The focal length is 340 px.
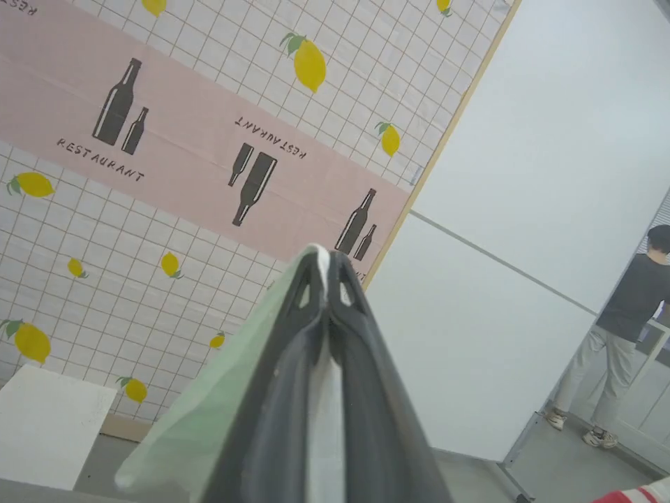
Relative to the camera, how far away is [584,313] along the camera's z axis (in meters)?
1.521

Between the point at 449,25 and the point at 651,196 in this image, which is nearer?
the point at 449,25

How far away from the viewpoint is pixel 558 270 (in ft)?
4.601

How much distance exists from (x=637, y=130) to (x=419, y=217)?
0.968 m

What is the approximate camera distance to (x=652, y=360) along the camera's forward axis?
2.907 m

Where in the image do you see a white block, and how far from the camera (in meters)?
(28,425), 0.622 meters

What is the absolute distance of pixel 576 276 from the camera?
1444mm

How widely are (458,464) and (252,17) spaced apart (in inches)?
74.55

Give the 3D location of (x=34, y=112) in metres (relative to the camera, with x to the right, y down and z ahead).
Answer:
(-0.592, -0.275, 0.606)

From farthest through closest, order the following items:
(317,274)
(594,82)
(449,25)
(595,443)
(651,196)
(595,443), (651,196), (594,82), (449,25), (317,274)

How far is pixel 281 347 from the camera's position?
72 millimetres

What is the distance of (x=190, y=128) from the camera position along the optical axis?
2.307ft

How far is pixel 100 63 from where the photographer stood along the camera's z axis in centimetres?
61.8

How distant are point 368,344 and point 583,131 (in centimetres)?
153.3

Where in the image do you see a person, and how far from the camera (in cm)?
(635, 328), 250.9 cm

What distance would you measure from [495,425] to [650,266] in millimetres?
1852

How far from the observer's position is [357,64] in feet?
2.527

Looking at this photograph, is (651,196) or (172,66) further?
(651,196)

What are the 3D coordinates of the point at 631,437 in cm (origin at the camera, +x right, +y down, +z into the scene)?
(248.1, 155.9, 291.7)
